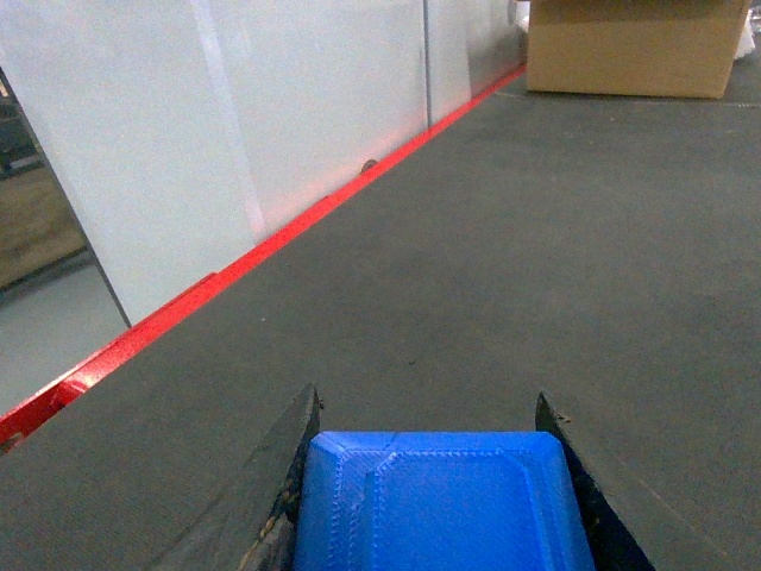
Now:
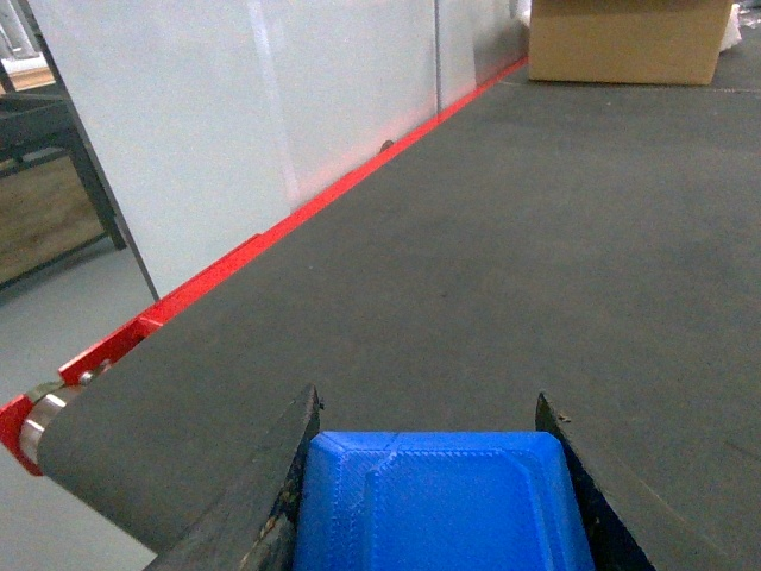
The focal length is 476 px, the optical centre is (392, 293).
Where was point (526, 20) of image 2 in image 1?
[525, 26]
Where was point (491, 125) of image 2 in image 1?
[483, 142]
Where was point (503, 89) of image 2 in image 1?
[499, 101]
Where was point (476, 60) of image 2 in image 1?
[471, 67]
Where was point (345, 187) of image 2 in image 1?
[317, 215]
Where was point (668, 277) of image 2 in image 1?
[679, 344]
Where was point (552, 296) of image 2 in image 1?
[539, 368]
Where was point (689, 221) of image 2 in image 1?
[702, 268]
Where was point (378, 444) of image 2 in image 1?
on the gripper
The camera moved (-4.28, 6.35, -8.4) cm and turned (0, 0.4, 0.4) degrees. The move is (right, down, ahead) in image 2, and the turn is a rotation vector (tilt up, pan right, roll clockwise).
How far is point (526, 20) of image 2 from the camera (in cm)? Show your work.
Match in image 1: (525, 26)
Lens distortion: small
With the camera's turn undone = (525, 26) rotated by (0, -0.4, -0.4) degrees = (520, 26)
Parallax in x = 520 - 526 = -6 px, too small to triangulate
Depth: about 158.3 cm
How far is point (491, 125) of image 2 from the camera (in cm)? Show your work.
Match in image 1: (483, 142)
Lens distortion: small
With the camera's turn undone = (483, 142) rotated by (0, -0.4, -0.4) degrees = (479, 142)
Parallax in y = 142 - 125 = 17 px
Pixels from centre = 142 - 293 = -151 px
Depth = (focal length * move down - pixels from centre * move ahead) / parallax = (476 * 6.35 - (-151) * (-8.4)) / 17 = (3022.6 - 1268.4) / 17 = 1754.2 / 17 = 103.2 cm
